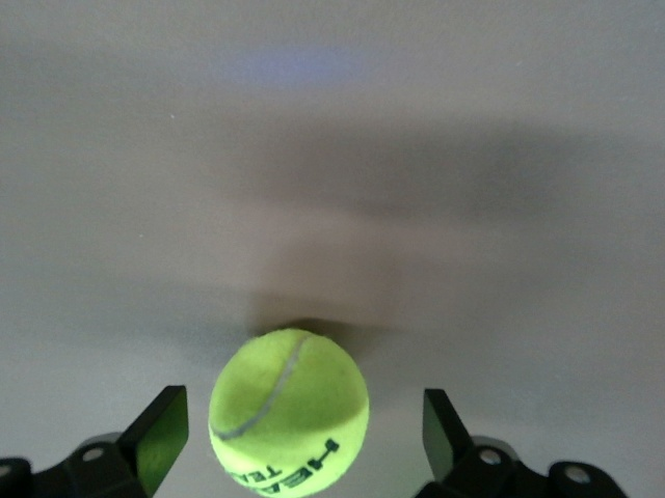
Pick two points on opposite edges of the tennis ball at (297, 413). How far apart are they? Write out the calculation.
Physical size ≈ 6.1 cm
Edge pixels: (209, 413), (368, 413)
Size in the image = 368 − 209 = 159 px
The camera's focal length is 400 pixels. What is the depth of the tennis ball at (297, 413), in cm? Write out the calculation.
Depth = focal length × physical size / size in the image = 400 × 6.1 / 159 = 15.3 cm
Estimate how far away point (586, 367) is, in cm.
19.8
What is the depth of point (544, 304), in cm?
17.9
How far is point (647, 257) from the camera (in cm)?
16.7
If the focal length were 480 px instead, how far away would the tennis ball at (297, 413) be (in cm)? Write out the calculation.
Depth = focal length × physical size / size in the image = 480 × 6.1 / 159 = 18.4 cm
